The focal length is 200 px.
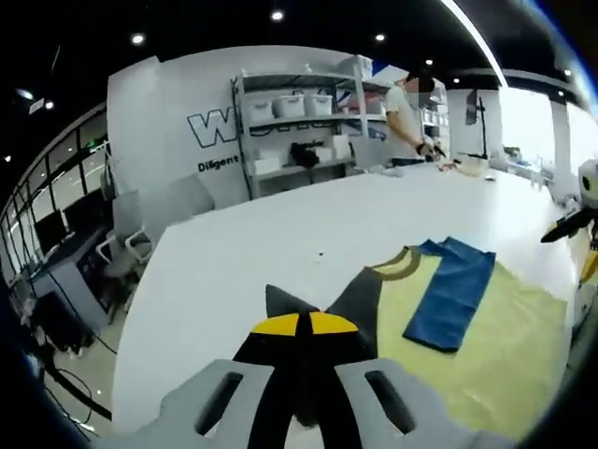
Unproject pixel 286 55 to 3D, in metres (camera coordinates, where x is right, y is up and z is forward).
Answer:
(-0.250, 2.436, 2.096)

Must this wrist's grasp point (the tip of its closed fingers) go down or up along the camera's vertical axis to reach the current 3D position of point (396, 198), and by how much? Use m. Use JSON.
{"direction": "up", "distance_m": 0.146}

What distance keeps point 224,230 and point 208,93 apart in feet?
7.522

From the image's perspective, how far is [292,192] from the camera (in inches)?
38.14

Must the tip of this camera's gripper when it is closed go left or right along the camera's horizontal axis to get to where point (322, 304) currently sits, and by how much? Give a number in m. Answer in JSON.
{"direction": "right", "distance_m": 0.033}

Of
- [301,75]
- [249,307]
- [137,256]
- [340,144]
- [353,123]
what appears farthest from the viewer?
[353,123]

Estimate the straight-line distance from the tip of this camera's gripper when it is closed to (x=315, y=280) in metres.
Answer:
0.238

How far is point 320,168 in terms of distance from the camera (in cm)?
267.7

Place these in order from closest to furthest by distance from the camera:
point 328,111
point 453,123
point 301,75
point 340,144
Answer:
point 301,75, point 328,111, point 340,144, point 453,123

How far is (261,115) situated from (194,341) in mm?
2050

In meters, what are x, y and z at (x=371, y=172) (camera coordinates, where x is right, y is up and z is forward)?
(0.424, 0.322, 1.164)

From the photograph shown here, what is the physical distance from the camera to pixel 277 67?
2.116 metres

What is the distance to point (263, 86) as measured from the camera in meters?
2.038

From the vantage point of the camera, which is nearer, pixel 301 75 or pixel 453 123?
pixel 301 75

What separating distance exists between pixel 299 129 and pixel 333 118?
68.3cm

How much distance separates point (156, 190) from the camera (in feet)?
6.042

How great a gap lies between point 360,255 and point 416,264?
0.121 metres

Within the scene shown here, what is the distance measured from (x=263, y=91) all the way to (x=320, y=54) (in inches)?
48.83

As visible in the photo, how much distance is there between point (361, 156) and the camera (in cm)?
219.8

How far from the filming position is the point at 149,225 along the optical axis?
1.845m

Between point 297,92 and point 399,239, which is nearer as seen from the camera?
point 399,239

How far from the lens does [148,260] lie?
1.270 metres

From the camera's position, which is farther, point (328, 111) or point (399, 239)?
point (328, 111)

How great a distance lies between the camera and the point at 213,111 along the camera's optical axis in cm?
200.8

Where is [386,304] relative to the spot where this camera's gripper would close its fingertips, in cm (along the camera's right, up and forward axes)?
(12.9, -7.3, 14.4)

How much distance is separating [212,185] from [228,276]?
7.193 ft

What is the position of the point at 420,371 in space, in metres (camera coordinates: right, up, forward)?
(0.138, -0.174, 0.153)
